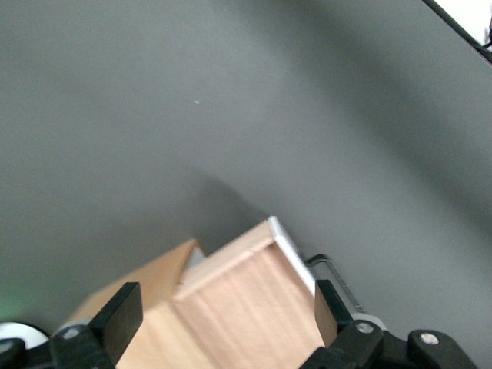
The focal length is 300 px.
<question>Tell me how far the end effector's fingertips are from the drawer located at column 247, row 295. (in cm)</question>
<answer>about 32.0 centimetres</answer>
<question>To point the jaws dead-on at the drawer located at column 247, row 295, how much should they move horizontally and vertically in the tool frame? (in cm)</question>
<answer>right 0.8 centimetres, down 13.3 centimetres</answer>
